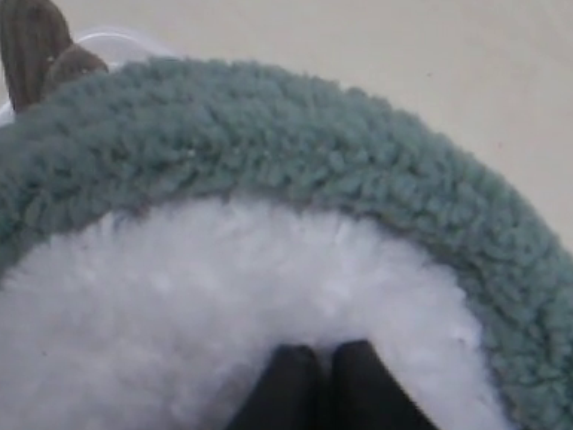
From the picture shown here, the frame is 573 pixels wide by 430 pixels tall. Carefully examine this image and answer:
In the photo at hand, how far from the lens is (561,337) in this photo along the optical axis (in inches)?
4.61

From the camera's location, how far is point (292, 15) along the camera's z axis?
305mm

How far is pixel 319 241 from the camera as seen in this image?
11.7 cm

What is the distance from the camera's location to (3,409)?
0.433 ft

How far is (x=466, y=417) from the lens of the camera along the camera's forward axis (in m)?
0.12

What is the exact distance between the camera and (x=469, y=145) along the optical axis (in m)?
0.29

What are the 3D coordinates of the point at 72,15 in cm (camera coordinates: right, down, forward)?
(-8.9, -8.3, 31.0)

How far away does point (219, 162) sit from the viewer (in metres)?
0.11

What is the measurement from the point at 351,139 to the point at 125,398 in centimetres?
5.9

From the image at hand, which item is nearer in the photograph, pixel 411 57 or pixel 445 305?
pixel 445 305

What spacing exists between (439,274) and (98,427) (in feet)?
0.21

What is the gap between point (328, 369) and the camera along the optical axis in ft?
0.39

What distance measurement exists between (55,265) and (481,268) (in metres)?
0.07

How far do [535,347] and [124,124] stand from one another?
0.07 metres

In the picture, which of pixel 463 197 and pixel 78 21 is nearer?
pixel 463 197

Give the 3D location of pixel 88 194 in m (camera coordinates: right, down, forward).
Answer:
(-0.031, -0.003, 0.115)

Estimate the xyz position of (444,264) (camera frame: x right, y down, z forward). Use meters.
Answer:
(0.026, 0.008, 0.119)

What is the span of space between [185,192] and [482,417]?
63mm

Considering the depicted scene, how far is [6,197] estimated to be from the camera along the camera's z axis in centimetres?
11.6

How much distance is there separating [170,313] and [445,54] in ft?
0.69

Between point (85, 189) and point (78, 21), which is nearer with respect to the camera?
point (85, 189)
